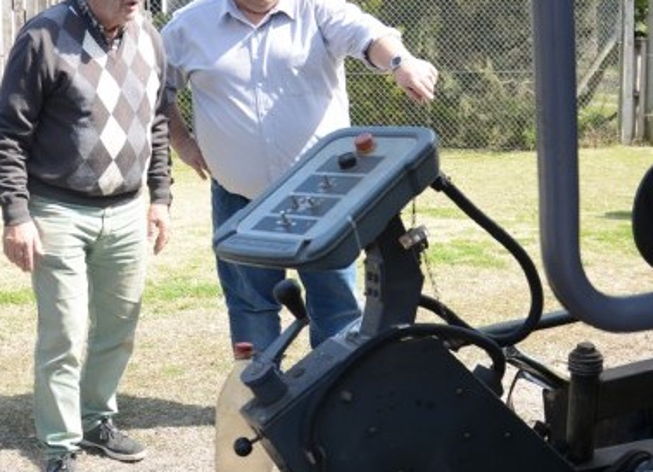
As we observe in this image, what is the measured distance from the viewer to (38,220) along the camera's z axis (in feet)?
14.8

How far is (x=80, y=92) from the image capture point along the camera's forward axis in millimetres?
4465

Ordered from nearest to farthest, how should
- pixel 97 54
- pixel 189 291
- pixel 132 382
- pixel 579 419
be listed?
pixel 579 419 → pixel 97 54 → pixel 132 382 → pixel 189 291

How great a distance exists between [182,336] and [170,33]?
2.12 meters

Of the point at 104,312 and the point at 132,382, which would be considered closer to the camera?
the point at 104,312

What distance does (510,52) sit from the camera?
51.6 ft

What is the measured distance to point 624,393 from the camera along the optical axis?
352cm

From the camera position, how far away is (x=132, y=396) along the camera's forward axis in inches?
223

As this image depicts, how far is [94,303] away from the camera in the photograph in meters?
4.91

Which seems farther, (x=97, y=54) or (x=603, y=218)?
(x=603, y=218)

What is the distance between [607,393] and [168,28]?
2.37m

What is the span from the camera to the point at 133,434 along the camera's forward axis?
518 centimetres

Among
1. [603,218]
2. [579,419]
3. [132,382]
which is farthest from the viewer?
[603,218]

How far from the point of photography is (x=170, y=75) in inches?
194

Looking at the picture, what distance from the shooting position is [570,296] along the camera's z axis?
1.93m

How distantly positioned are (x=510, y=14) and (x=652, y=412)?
1249 centimetres

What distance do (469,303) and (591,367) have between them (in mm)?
3860

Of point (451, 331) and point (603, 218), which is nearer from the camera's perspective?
point (451, 331)

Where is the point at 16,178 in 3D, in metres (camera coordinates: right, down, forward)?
(-1.08, -0.20, 4.42)

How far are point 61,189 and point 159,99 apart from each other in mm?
628

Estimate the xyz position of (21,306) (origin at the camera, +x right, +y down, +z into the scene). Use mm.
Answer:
(-1737, 403, 7287)

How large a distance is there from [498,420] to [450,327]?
25 cm

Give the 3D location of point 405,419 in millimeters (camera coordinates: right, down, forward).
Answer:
(171, 399, 2837)
